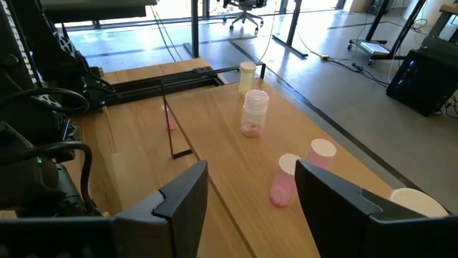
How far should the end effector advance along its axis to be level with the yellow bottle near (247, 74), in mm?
284 millimeters
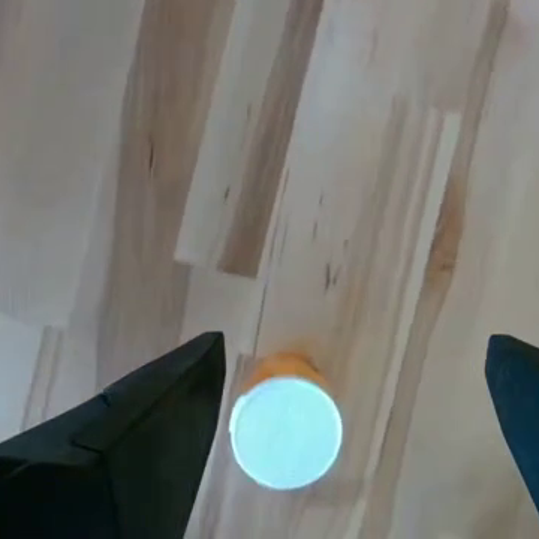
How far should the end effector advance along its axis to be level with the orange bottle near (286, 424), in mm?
69 millimeters
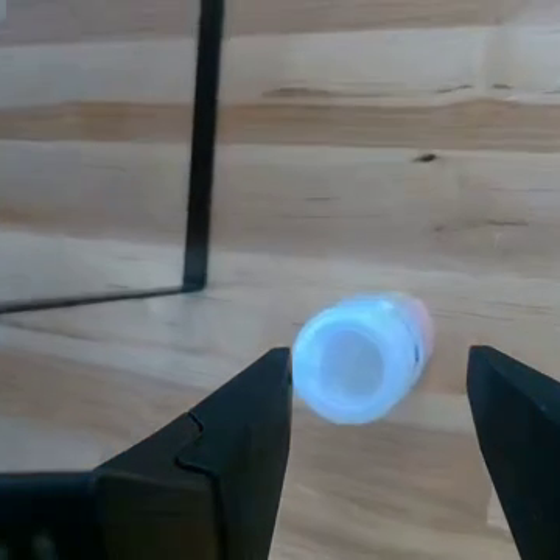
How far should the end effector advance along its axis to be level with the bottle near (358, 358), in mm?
20 millimeters
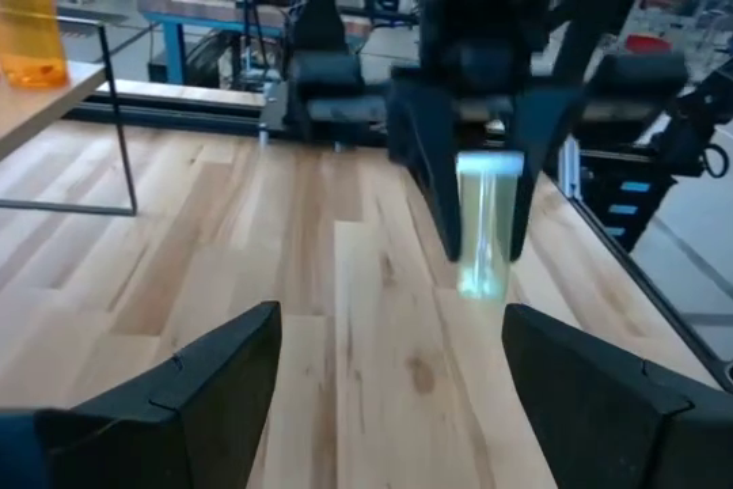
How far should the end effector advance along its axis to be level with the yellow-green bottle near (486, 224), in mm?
80 millimeters
